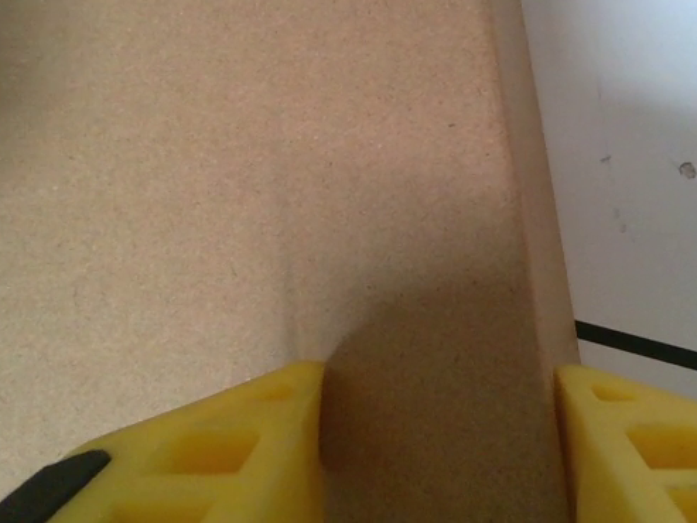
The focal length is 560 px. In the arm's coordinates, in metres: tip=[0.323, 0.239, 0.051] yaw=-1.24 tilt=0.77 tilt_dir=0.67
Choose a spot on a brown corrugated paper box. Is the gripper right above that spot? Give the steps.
Brown corrugated paper box: at (263, 147)
Going straight down, the gripper lands at: (443, 395)
Error right in the image ≈ -0.032 m
Error up in the image ≈ 0.044 m
Image right, in the arm's axes = (cos(yaw), sin(yaw)) = (cos(-1.24), sin(-1.24)) = (0.325, -0.946)
Image up, in the arm's axes = (-sin(yaw), cos(yaw)) = (0.946, 0.325)
Move = error right * image right + error up * image up = -0.032 * (0.325, -0.946) + 0.044 * (0.946, 0.325) = (0.031, 0.045) m
Goal = tip + move = (0.323, 0.239) + (0.031, 0.045) = (0.354, 0.284) m
Distance to move = sqrt(0.031^2 + 0.045^2) = 0.055 m
Lined up (within 0.02 m)? 0.055 >= 0.02, so no
